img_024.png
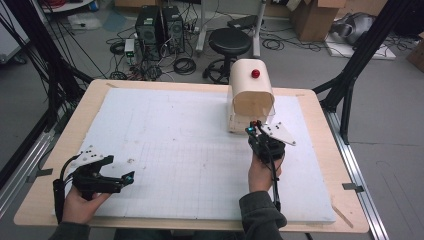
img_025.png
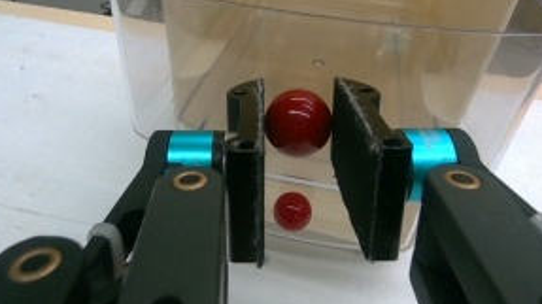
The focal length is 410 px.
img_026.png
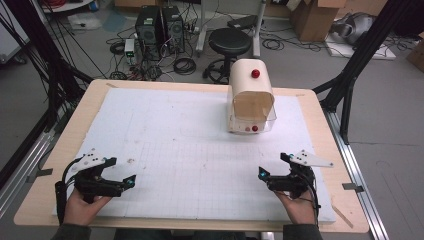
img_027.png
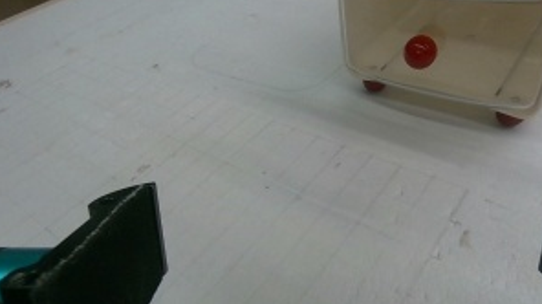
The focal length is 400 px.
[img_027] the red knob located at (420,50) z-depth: 205 millimeters.
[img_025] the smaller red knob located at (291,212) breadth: 16 millimeters.
